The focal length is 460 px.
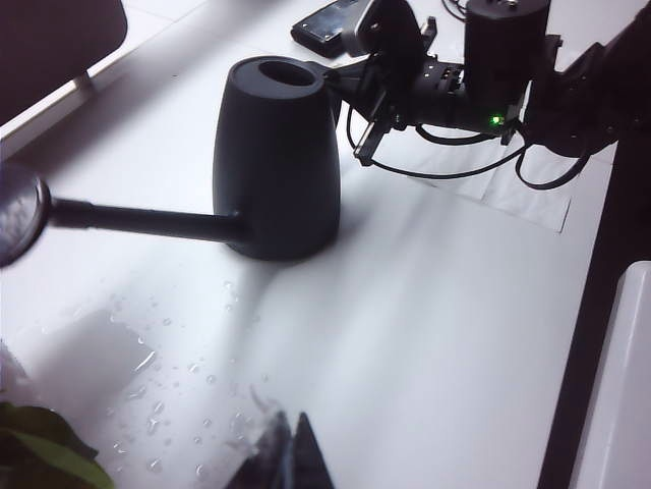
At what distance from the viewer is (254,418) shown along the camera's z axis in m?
0.396

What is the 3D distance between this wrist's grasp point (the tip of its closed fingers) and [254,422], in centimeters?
32.5

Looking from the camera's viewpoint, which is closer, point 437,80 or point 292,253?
point 437,80

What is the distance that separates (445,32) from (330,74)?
1.398 feet

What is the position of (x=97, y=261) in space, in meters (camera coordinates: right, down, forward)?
(-0.249, 0.016, 0.488)

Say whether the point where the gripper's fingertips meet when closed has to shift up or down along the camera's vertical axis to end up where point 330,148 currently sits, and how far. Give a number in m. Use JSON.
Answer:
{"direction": "up", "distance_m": 0.130}

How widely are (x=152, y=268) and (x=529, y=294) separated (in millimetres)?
391

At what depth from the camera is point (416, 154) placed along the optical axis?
23.50 inches

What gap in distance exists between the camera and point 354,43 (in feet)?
1.282

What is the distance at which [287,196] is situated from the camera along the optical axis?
16.72 inches

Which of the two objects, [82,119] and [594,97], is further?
[82,119]

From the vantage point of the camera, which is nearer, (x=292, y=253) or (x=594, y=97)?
(x=594, y=97)

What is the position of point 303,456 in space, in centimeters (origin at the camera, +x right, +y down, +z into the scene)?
(-0.5, 3.7, 8.2)

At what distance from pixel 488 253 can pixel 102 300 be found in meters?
0.404

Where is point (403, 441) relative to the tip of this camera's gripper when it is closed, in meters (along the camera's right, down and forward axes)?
(0.067, 0.125, 0.292)

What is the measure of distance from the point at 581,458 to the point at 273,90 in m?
0.394

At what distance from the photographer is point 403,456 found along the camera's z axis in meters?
0.380

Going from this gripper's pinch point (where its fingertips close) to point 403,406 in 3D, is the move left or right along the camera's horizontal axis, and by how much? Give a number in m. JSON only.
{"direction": "right", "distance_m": 0.070}

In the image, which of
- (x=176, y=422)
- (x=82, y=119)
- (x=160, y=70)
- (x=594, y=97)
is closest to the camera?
(x=594, y=97)

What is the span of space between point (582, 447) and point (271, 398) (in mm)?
264

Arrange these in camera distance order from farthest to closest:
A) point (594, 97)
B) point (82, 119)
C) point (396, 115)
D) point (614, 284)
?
point (82, 119) > point (614, 284) > point (396, 115) > point (594, 97)

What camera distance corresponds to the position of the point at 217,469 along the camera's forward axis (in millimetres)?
372

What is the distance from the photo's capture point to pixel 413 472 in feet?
1.225

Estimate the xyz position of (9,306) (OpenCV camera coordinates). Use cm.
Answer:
(-31.8, 5.9, 45.4)

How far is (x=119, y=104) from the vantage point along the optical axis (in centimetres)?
64.2

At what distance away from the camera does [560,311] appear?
465mm

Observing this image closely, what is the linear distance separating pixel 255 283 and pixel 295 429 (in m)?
0.151
